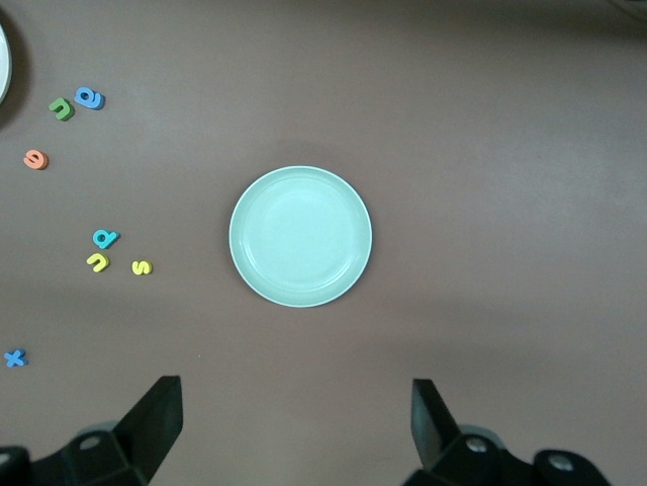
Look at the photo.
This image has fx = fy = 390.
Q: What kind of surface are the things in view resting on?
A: A plain, smooth grey-brown surface
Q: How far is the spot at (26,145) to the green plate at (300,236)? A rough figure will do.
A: About 406 mm.
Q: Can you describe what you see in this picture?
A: A pale turquoise plate sits on a plain grey-brown surface with small colourful letter-shaped pieces to its left, part of another pale round object at the left edge, and two dark gripper fingers at the bottom.
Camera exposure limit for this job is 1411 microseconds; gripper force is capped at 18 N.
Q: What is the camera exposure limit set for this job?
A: 1411 microseconds
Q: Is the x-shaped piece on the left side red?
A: No, the x-shaped piece is blue.
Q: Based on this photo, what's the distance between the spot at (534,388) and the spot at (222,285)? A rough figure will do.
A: About 503 mm.
